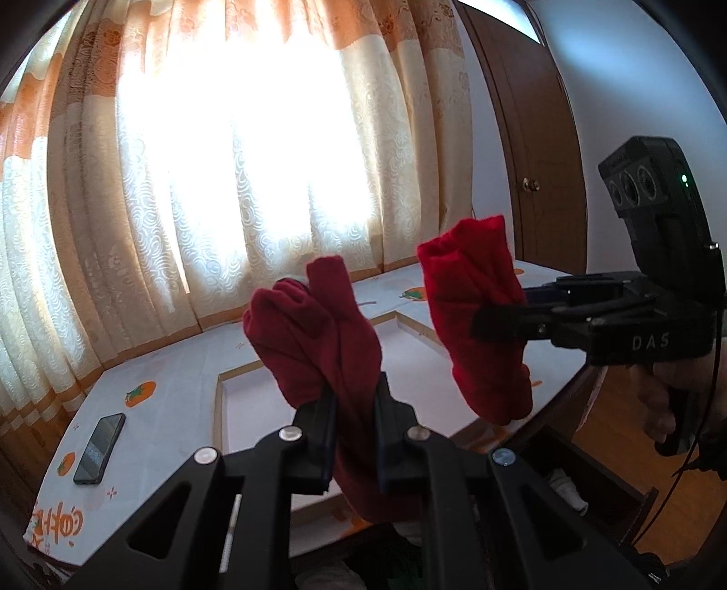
Looking from the camera, how much further away is the brown door at (531, 182) than pixel (392, 129)?
(1) 59.4 cm
(2) 113.2 cm
(3) 31.1 cm
(4) 216.0 cm
=> (3) 31.1 cm
Is the camera closer to pixel (346, 133) than to pixel (549, 229)?
(1) No
(2) Yes
=> (2) Yes
Tell me the depth offset from pixel (496, 266) to pixel (391, 204).
(1) 34.4 cm
(2) 54.3 cm
(3) 21.7 cm
=> (2) 54.3 cm
Which one is closer to the lens, pixel (360, 191) or pixel (497, 434), in this image?
(1) pixel (497, 434)
(2) pixel (360, 191)
=> (1) pixel (497, 434)
How much distance lies between the brown door at (531, 182) and pixel (360, 191), point to point?
(1) 23.9 cm
(2) 43.8 cm
(3) 80.1 cm
(4) 146.4 cm
=> (3) 80.1 cm
